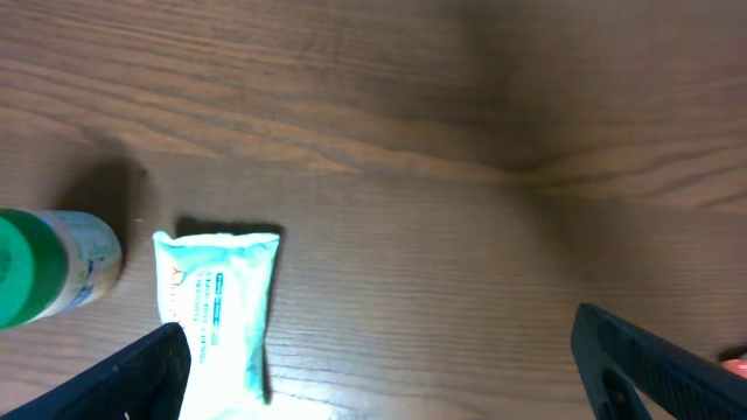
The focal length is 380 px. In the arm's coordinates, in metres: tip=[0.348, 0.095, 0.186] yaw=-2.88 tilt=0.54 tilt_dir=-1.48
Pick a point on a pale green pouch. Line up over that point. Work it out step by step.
Pale green pouch: at (214, 267)
Going straight down, the gripper lands at: (343, 279)
Error right in the image ≈ -0.089 m
Error up in the image ≈ 0.010 m
Image right, in the arm's axes = (cos(yaw), sin(yaw)) = (cos(-2.88), sin(-2.88)) = (-0.966, -0.259)
Image up, in the arm's axes = (-sin(yaw), cos(yaw)) = (0.259, -0.966)
Move = error right × image right + error up × image up = -0.089 × (-0.966, -0.259) + 0.010 × (0.259, -0.966) = (0.089, 0.013) m
Goal = tip + move = (0.348, 0.095) + (0.089, 0.013) = (0.437, 0.108) m
Length of the move = √(0.089² + 0.013²) = 0.090 m
Lined up before moving (within 0.02 m)? 0.090 ≥ 0.02, so no
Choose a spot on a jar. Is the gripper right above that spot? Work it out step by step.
Jar: at (61, 250)
Going straight down, the gripper lands at: (343, 279)
Error right in the image ≈ -0.162 m
Error up in the image ≈ 0.022 m
Image right, in the arm's axes = (cos(yaw), sin(yaw)) = (cos(-2.88), sin(-2.88)) = (-0.966, -0.259)
Image up, in the arm's axes = (-sin(yaw), cos(yaw)) = (0.259, -0.966)
Move = error right × image right + error up × image up = -0.162 × (-0.966, -0.259) + 0.022 × (0.259, -0.966) = (0.162, 0.021) m
Goal = tip + move = (0.348, 0.095) + (0.162, 0.021) = (0.510, 0.116) m
Length of the move = √(0.162² + 0.021²) = 0.163 m
Lined up (within 0.02 m)? 0.163 ≥ 0.02, so no
